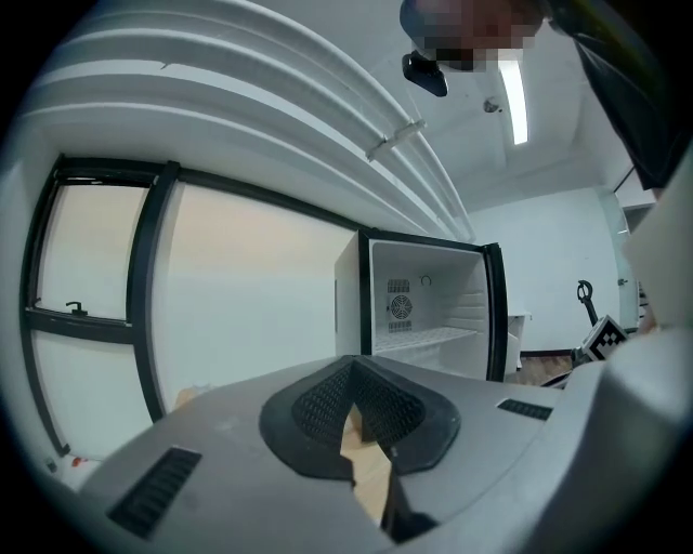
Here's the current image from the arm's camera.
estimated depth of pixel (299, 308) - 1.025 metres.
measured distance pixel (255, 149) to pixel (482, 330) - 1.200 metres.
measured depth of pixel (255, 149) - 0.630 metres.
